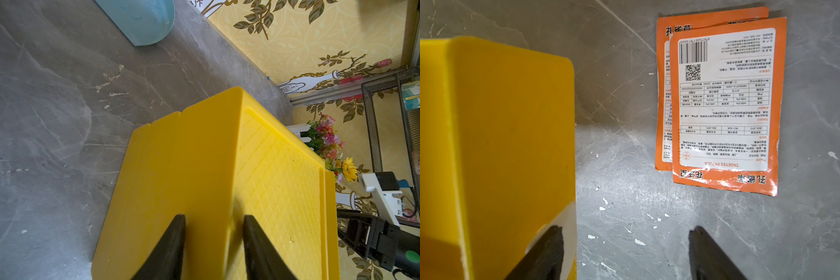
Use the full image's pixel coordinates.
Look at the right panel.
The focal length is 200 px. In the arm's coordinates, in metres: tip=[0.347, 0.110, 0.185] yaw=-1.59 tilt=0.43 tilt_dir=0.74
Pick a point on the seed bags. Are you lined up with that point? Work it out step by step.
Seed bags: at (721, 101)
Spot straight below the gripper: (664, 142)
Error right in the picture ≈ 0.062 m
Error up in the picture ≈ 0.049 m
Picture right, in the arm's axes = (cos(yaw), sin(yaw)) = (cos(-1.59), sin(-1.59)) = (-0.019, -1.000)
Picture up, in the arm's axes = (-sin(yaw), cos(yaw)) = (1.000, -0.019)
Move = error right · picture right + error up · picture up = 0.062 · (-0.019, -1.000) + 0.049 · (1.000, -0.019) = (0.048, -0.063) m
Target = tip + move = (0.347, 0.110) + (0.048, -0.063) = (0.395, 0.047) m
Length of the move = √(0.048² + (-0.063)²) = 0.079 m
Lined up (within 0.02 m)? 0.079 ≥ 0.02, so no
